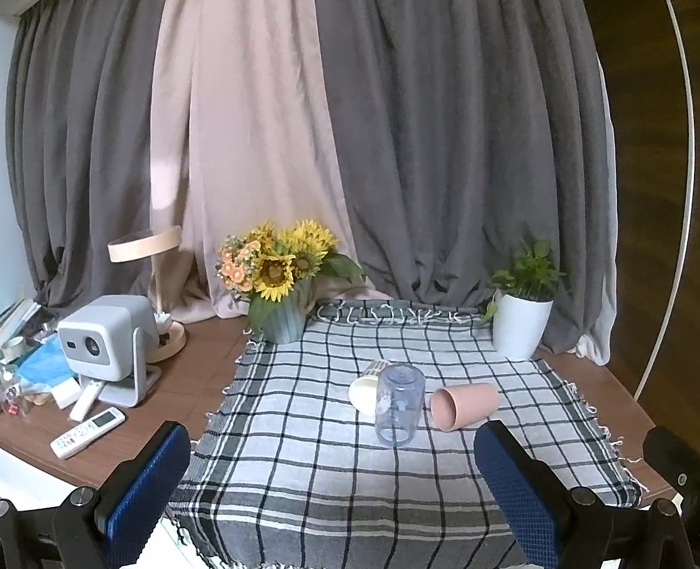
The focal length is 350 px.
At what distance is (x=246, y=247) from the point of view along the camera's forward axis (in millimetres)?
665

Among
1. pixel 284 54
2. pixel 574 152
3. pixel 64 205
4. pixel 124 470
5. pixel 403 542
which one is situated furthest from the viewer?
pixel 64 205

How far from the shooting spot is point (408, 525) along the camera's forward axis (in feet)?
1.143

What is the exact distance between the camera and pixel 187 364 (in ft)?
2.279

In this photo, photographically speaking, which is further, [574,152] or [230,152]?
[230,152]

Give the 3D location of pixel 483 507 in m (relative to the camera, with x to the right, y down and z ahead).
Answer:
(0.185, 0.290, 0.366)

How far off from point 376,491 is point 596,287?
69.0cm

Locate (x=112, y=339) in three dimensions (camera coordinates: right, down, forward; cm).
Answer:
(-40.1, 8.3, 47.7)

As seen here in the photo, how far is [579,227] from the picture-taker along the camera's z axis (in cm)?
65.6

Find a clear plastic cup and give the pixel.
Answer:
[396, 403]

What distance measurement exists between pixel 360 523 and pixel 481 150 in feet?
2.475

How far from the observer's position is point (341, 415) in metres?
0.557

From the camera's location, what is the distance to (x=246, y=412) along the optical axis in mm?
548

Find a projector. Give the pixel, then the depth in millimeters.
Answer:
(105,338), 469 millimeters

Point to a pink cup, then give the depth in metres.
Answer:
(463, 405), 0.497 metres

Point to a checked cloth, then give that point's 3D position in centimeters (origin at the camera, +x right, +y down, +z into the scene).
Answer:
(313, 466), at (-5.1, 26.0, 44.6)

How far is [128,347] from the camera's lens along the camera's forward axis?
1.715 feet

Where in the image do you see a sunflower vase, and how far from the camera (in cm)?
(282, 287), 65.6 cm

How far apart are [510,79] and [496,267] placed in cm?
49.2

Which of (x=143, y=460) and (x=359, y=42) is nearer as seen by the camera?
(x=143, y=460)

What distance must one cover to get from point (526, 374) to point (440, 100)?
653 mm

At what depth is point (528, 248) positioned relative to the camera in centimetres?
72.8

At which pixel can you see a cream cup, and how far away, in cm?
(366, 392), 55.5 cm
